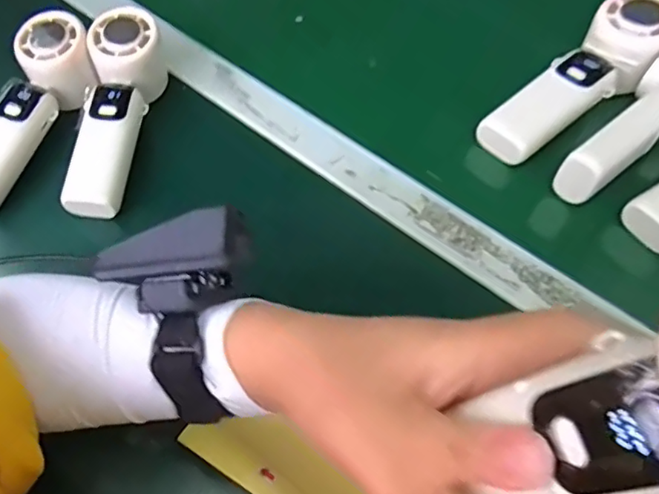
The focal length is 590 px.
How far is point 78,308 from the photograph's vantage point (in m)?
0.274

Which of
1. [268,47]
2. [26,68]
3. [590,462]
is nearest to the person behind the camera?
[590,462]

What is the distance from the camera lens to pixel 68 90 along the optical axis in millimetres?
450

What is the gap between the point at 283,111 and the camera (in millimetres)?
491

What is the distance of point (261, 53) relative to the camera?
2.474 ft

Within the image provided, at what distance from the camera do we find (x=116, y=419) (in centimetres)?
28.4

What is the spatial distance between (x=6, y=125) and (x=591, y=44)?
1.465 feet

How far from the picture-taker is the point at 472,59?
0.832 meters

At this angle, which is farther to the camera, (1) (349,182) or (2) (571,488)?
(1) (349,182)

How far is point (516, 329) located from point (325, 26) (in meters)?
0.644

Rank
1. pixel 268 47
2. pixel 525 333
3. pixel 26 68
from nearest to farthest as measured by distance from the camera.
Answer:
pixel 525 333 → pixel 26 68 → pixel 268 47

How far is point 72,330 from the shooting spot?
10.57 inches

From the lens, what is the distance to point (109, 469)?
0.320 m

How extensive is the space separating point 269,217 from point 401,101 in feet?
1.180

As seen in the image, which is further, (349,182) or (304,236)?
(304,236)

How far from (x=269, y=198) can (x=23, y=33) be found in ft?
0.814

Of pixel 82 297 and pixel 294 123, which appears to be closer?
pixel 82 297

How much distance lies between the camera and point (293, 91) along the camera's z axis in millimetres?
802

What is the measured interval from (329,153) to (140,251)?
9.38 inches

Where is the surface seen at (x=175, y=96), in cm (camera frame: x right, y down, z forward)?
(-13.0, -12.6, 48.7)

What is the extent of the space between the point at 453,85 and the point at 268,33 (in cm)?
26.1

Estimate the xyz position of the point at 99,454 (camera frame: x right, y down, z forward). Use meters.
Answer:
(-0.135, 0.122, 0.320)

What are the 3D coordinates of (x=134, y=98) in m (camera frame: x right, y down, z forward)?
(-0.148, -0.113, 0.433)
